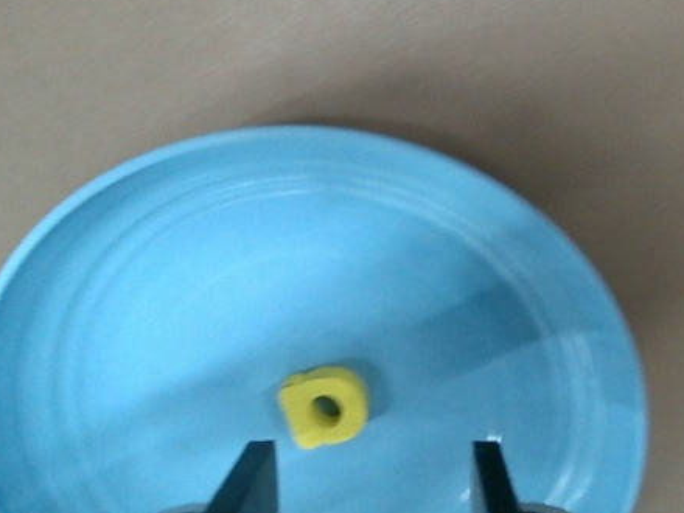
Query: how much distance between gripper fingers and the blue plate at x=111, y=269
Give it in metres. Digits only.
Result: 0.092
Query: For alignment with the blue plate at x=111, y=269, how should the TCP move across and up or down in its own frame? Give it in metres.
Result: 0.074 to the left, then 0.055 up
